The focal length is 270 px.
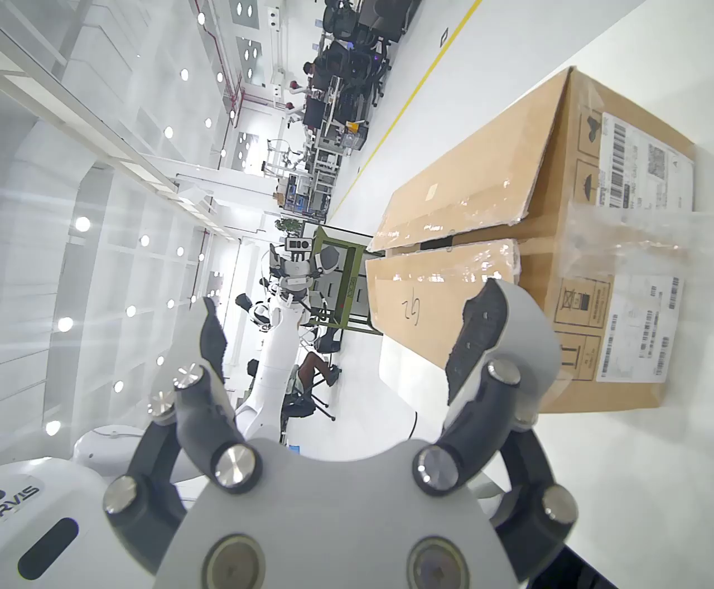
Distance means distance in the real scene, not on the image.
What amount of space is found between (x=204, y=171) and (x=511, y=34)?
5.547 m

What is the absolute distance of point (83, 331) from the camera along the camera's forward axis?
383.1cm

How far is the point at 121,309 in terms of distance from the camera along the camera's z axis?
4.481 m

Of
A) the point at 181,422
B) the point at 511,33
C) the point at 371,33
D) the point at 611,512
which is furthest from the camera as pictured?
the point at 371,33

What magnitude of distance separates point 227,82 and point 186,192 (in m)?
3.015

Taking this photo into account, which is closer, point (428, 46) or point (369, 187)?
point (428, 46)

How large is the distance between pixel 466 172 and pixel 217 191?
20.749 ft

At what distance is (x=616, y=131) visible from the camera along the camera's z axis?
0.167 m

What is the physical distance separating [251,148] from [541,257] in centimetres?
748.9

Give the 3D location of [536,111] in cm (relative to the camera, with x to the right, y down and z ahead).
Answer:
(14.0, -12.8, 18.3)

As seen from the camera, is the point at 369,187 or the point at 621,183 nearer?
the point at 621,183

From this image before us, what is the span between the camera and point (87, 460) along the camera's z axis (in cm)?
36.8

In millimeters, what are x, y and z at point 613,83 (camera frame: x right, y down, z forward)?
(309, -233, 265)

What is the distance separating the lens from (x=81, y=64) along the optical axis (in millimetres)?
3005

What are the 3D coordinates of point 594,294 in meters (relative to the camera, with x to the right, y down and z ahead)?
(0.165, 0.007, 0.165)

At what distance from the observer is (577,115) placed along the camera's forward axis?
6.25 inches

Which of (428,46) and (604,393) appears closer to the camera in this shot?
(604,393)

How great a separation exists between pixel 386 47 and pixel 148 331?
6.530 meters

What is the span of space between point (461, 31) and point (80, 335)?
601.8cm

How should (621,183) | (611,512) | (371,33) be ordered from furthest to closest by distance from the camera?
(371,33), (611,512), (621,183)

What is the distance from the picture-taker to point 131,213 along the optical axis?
4.467 m

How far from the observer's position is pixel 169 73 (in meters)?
4.433

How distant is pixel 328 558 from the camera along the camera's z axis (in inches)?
1.72
